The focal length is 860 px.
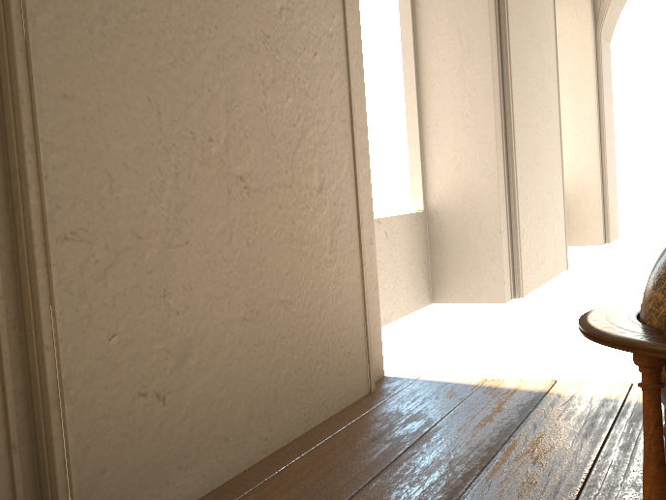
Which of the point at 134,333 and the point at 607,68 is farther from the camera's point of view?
the point at 607,68

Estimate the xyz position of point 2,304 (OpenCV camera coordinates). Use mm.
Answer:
(-1244, 206, 3208)

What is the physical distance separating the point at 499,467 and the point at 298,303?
157 cm

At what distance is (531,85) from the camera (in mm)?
11386

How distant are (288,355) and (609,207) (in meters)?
14.0

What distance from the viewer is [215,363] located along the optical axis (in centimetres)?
436

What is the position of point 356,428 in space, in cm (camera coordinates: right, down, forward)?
(14, 109, 523)

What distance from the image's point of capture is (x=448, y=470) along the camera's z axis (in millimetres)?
4348

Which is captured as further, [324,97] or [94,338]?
[324,97]

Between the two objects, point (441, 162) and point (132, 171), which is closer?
point (132, 171)

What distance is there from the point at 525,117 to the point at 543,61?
1600 mm

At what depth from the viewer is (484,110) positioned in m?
10.0

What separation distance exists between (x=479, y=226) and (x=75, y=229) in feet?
23.8

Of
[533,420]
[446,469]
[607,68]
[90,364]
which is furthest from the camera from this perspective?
[607,68]

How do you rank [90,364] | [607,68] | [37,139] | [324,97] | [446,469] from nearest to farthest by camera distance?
[37,139] < [90,364] < [446,469] < [324,97] < [607,68]

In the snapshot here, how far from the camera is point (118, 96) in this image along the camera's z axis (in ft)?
12.3

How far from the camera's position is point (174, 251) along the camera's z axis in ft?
13.4

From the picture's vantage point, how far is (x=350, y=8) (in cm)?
630

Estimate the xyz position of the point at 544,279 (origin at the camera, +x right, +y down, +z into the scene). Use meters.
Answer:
(2.87, 0.40, 11.69)

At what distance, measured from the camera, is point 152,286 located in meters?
3.91

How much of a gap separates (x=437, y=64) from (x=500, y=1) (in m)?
1.06

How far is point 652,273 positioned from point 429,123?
781 cm

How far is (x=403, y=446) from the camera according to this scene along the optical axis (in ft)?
15.8
